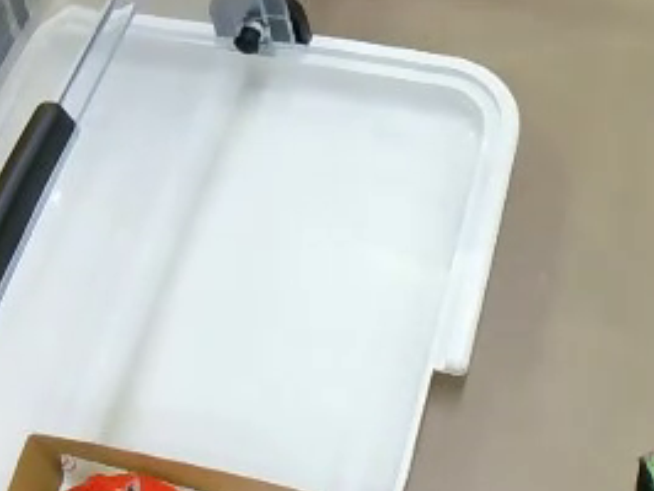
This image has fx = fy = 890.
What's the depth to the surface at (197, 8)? Approximately 0.505 m
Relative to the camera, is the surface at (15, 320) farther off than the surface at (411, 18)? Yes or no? No
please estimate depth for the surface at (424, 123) Approximately 0.492 m
